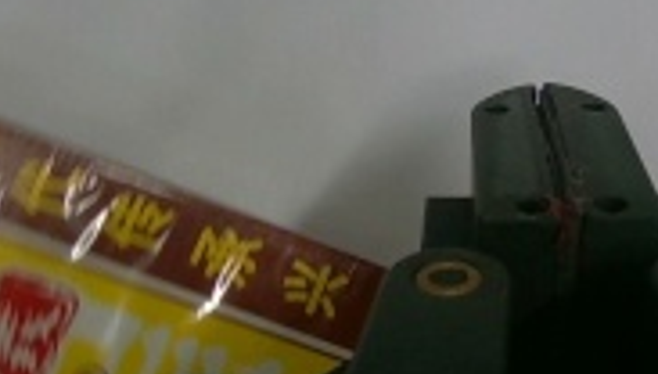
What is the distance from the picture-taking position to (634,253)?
0.075 metres

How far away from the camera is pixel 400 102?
0.403ft

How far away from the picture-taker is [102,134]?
121 millimetres

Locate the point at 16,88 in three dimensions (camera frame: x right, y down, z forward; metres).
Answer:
(-0.045, -0.015, 0.122)

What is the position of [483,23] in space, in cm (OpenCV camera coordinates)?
(2.6, -2.7, 12.5)

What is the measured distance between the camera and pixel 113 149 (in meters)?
0.121

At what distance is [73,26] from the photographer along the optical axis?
0.124 meters

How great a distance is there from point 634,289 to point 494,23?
0.063 metres

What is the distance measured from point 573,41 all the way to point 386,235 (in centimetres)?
4.5

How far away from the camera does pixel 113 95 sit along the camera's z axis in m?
0.122

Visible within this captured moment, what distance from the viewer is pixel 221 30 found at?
0.124 meters

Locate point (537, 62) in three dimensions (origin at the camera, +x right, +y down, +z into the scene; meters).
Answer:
(0.034, -0.020, 0.124)

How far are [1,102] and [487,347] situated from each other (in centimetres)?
8.8

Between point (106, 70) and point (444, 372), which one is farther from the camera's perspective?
point (106, 70)

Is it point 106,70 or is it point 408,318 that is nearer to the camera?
point 408,318

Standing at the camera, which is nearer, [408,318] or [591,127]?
[408,318]

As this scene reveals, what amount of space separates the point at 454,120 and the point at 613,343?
53mm

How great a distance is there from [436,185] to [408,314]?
57 mm

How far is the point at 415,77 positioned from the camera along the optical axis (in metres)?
0.124

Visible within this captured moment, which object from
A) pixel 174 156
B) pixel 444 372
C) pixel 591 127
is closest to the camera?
pixel 444 372

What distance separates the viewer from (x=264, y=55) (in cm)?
12.4

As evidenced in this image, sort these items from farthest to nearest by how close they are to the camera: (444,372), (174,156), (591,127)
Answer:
1. (174,156)
2. (591,127)
3. (444,372)
